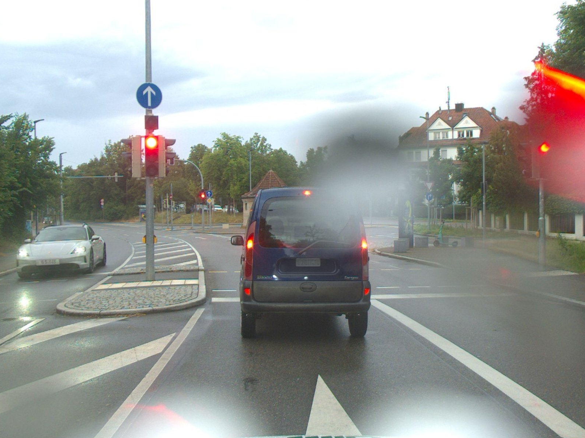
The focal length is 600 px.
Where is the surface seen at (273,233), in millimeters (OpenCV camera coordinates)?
(-230, 162, 7161)

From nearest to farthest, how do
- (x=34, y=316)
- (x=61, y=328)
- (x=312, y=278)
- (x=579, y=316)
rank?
(x=312, y=278)
(x=61, y=328)
(x=579, y=316)
(x=34, y=316)

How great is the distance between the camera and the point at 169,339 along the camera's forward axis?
24.4 ft

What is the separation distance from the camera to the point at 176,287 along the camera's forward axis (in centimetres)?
1177

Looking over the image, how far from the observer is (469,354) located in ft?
21.7

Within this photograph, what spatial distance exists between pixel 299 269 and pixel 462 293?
573 cm

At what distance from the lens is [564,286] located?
11.8 meters

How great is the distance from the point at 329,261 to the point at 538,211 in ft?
121

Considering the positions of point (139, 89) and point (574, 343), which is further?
point (139, 89)

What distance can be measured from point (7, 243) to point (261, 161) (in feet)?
160

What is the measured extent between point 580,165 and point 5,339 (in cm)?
1554

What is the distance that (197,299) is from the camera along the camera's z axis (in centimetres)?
1016

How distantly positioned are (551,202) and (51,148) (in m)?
33.3

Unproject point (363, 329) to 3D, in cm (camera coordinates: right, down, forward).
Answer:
(88, 131, 736)

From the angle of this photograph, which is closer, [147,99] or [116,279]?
[147,99]

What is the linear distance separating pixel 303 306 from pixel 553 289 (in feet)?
21.3

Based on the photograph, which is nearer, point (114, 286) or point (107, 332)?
point (107, 332)

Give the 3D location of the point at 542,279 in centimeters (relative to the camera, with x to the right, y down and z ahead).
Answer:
(557, 129, 1320)

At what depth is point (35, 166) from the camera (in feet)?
125

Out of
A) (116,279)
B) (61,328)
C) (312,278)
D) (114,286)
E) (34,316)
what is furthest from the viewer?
(116,279)

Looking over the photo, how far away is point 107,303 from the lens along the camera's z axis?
9861mm

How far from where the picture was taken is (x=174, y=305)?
959 cm

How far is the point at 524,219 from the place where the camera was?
42.9 meters
